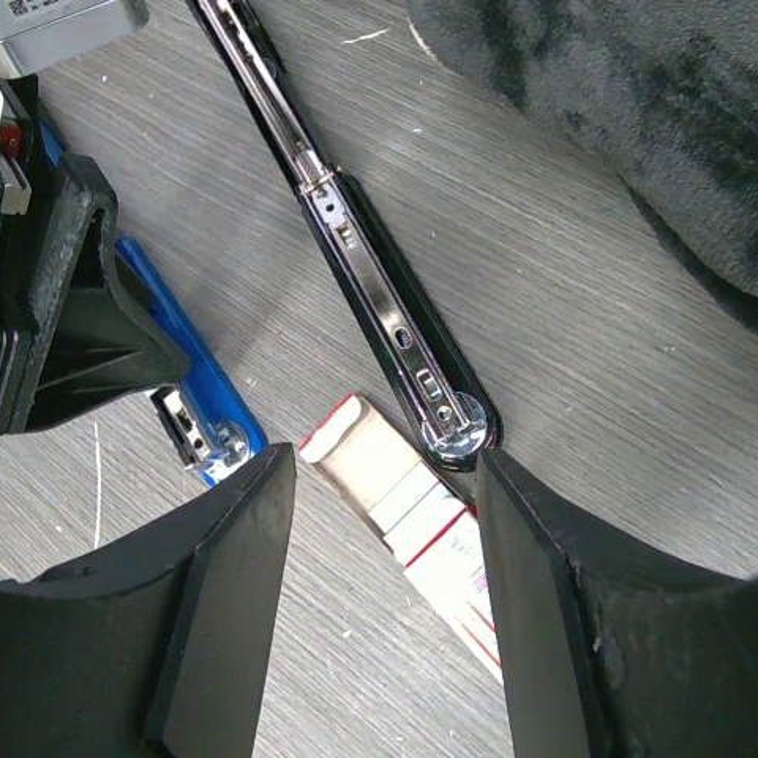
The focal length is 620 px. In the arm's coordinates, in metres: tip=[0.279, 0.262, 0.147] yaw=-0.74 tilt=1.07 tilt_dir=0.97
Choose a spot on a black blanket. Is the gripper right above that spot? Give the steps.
Black blanket: pixel (746, 117)
Spot straight below the gripper: (465, 476)
Gap right in the image ≈ 0.089 m
Gap up in the image ≈ 0.080 m
Image right, in the arm's axes = (cos(yaw), sin(yaw)) = (cos(-0.74), sin(-0.74)) = (0.738, -0.674)
Image up, in the arm's axes = (-sin(yaw), cos(yaw)) = (0.674, 0.738)
Move = gap right * image right + gap up * image up = 0.089 * (0.738, -0.674) + 0.080 * (0.674, 0.738) = (0.120, -0.001) m
Goal = tip + move = (0.279, 0.262) + (0.120, -0.001) = (0.399, 0.261) m
Distance to move = sqrt(0.120^2 + (-0.001)^2) = 0.120 m
Lined up (within 0.02 m)? 0.120 >= 0.02, so no
